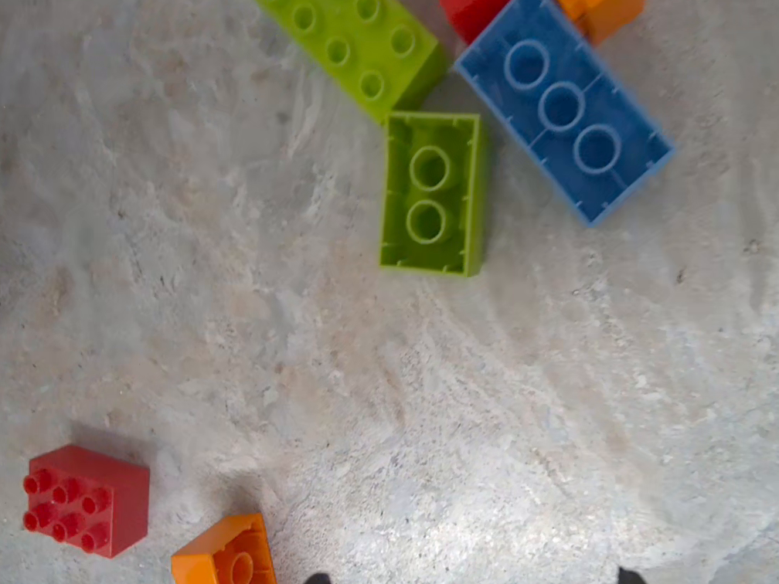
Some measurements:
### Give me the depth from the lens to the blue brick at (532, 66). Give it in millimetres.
about 161 mm

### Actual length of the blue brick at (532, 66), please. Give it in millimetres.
about 64 mm

